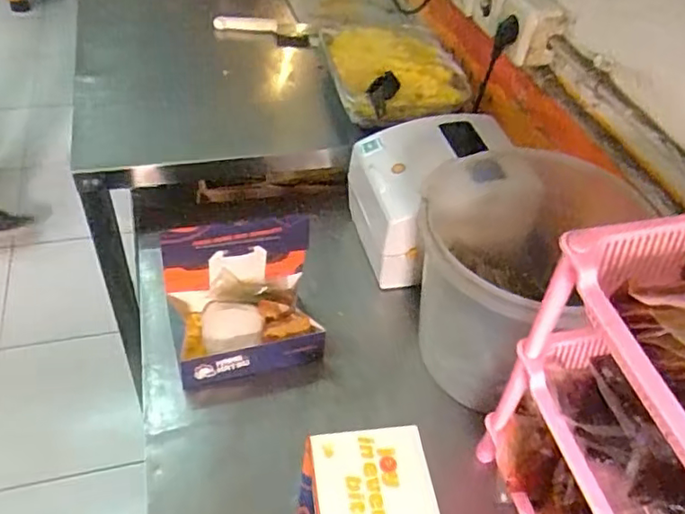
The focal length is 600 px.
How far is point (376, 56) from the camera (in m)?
1.001
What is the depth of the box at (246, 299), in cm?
72.9
